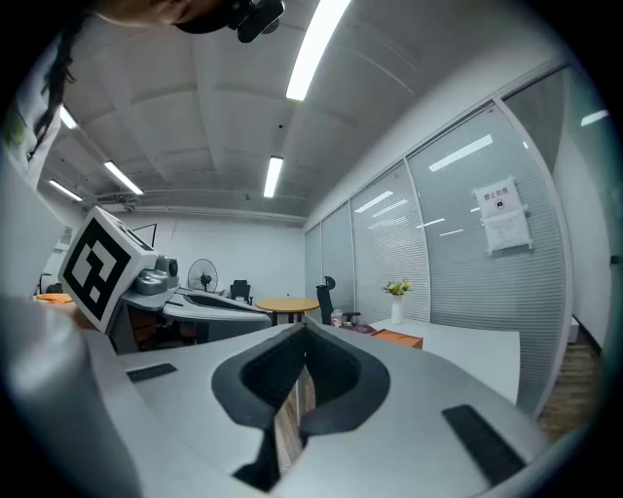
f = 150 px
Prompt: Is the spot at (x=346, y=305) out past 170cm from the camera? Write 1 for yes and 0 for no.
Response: 1

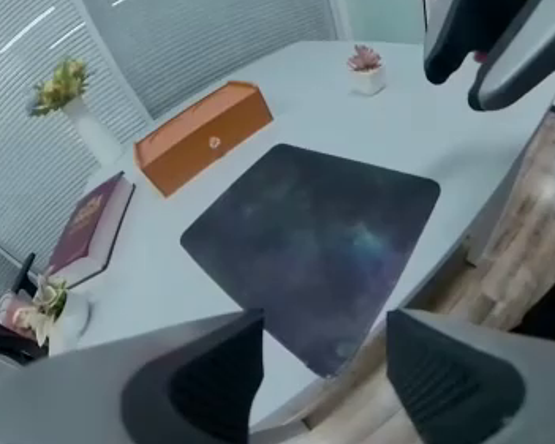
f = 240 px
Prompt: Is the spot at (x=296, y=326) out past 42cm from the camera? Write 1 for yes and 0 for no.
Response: 0

